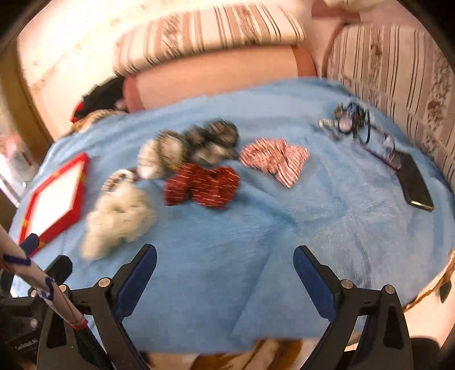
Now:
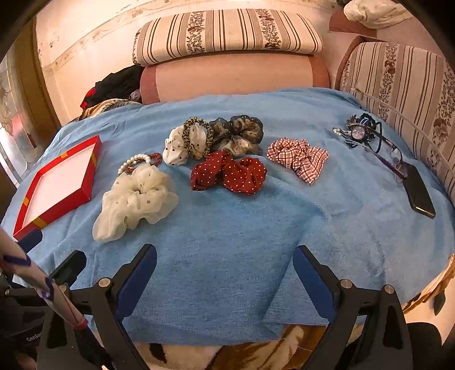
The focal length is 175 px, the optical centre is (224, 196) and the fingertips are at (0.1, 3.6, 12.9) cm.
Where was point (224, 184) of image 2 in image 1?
[195, 198]
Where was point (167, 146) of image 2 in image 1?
[141, 162]
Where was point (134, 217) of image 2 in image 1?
[115, 236]
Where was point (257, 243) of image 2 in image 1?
[227, 257]
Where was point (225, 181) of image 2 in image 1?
[196, 194]
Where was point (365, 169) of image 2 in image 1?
[353, 164]
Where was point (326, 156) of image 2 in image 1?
[305, 154]
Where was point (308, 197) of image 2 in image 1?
[282, 205]
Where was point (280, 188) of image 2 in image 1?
[252, 197]
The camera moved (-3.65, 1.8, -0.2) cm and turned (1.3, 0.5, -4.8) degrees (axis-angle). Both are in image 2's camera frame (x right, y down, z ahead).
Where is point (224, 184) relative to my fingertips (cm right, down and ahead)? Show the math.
Match in image 1: (195, 198)
Lens distortion: small
Without the rotation = (195, 198) rotated by (-1.3, -0.5, 4.8) degrees = (193, 199)
Disparity in x = 193 - 224 = -31 px
Pixels from centre = 193 - 224 = -31 px
Depth = (focal length * move right - pixels from centre * move ahead) / disparity = (175 * (-3.65) - (-31) * (-0.2)) / (-31) = (-638.75 - 6.2) / (-31) = -644.95 / (-31) = 20.8 cm
Right of the camera = (x - centre x) * depth / focal length = (224 - 224) * 20.8 / 175 = 0.0 cm
Down from the camera = (y - centre y) * depth / focal length = (184 - 196) * 20.8 / 175 = -1.4 cm
Offset = (right, down, depth) - fingertips = (0.0, -1.4, 20.8) - (0.1, 3.6, 12.9) = (-0.1, -5.0, 7.9) cm
Between the fingers? no
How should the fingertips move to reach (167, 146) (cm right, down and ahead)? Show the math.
Match in image 1: (141, 162)
Lens distortion: too large to triangulate
Estimated depth ~ 24.6 cm
Right of the camera ~ -8.7 cm
Down from the camera ~ -7.6 cm
Offset = (right, down, depth) - fingertips = (-8.7, -7.6, 24.6) - (0.1, 3.6, 12.9) = (-8.8, -11.2, 11.7) cm
Between the fingers? no
